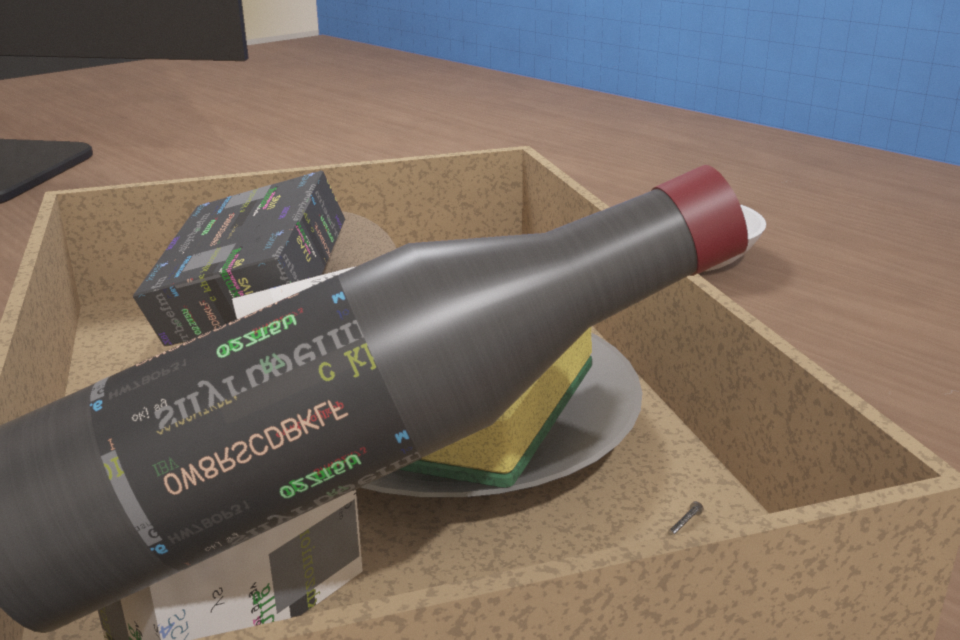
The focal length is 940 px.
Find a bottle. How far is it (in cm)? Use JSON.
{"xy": [320, 395], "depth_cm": 25.1}
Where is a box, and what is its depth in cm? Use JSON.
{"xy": [239, 254], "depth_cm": 40.9}
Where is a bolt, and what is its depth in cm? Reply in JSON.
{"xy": [693, 511], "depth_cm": 38.5}
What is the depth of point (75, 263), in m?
0.568
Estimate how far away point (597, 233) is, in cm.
27.7
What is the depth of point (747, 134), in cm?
93.4
